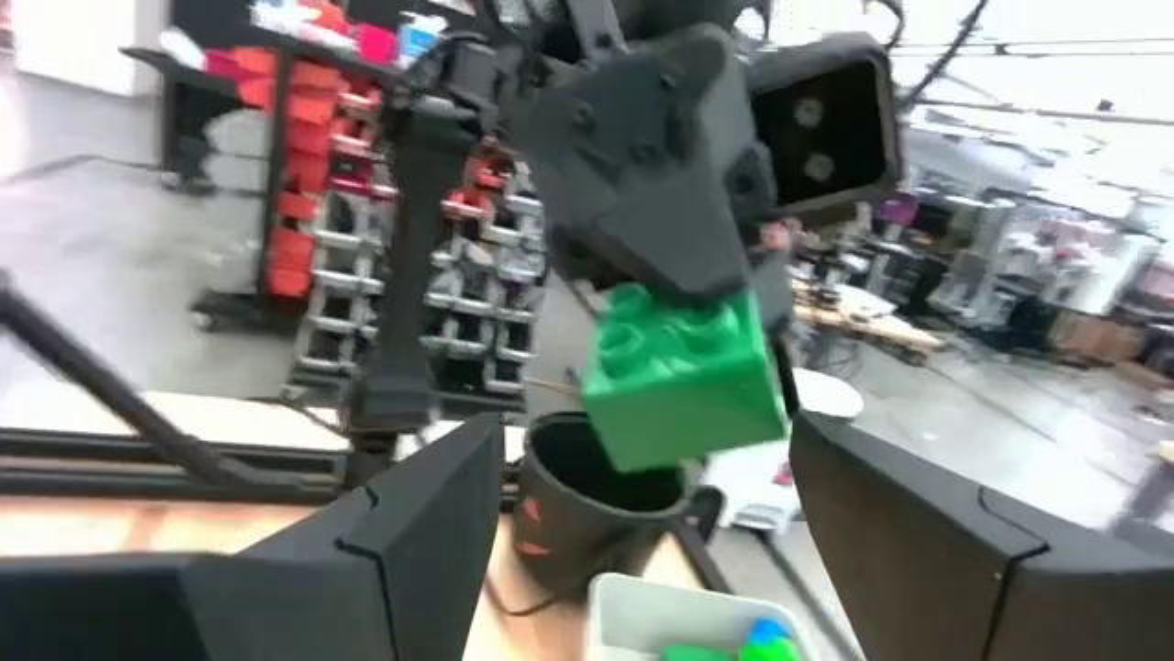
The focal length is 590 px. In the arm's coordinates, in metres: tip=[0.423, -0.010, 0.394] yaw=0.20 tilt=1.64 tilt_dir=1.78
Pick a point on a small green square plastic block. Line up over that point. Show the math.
Small green square plastic block: at (683, 401)
Going straight down, the gripper lands at: (646, 435)
Error right in the picture ≈ 0.003 m
Error up in the picture ≈ -0.006 m (measured in the arm's xy plane; from this camera angle, the point appears above the landing spot)
Picture right, in the arm's axes = (cos(yaw), sin(yaw)) = (cos(0.20), sin(0.20)) = (0.980, 0.199)
Picture up, in the arm's axes = (-sin(yaw), cos(yaw)) = (-0.199, 0.980)
Move = error right · picture right + error up · picture up = 0.003 · (0.980, 0.199) + (-0.006) · (-0.199, 0.980) = (0.004, -0.005) m
Target = tip + move = (0.423, -0.010) + (0.004, -0.005) = (0.427, -0.015) m
Length of the move = √(0.004² + (-0.005)²) = 0.006 m
Lined up to begin with (within 0.02 m)? 0.006 < 0.02, so yes
